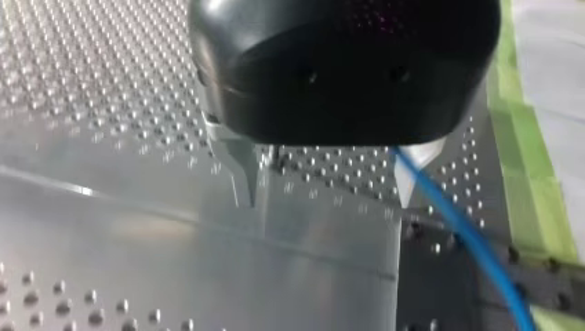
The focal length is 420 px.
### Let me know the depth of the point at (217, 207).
305 mm.

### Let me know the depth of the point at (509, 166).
381 mm.

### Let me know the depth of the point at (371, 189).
338 mm.

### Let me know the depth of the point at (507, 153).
394 mm.

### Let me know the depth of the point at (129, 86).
392 mm.

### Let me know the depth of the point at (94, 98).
374 mm.

